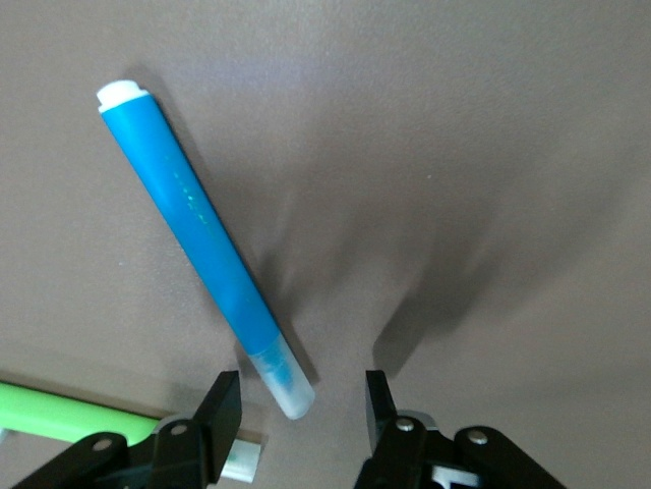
From the lens, the spot at (213, 347) is about 0.16 m away.
In the depth comparison of the spot at (10, 242) and the spot at (336, 454), the closer one is the spot at (10, 242).
Of the spot at (447, 90) and the spot at (575, 371), the one in front from the camera's view is the spot at (447, 90).
The estimated depth of the spot at (71, 339) from the camera is 0.16 m.
The spot at (303, 289) has a depth from the camera of 0.14 m.
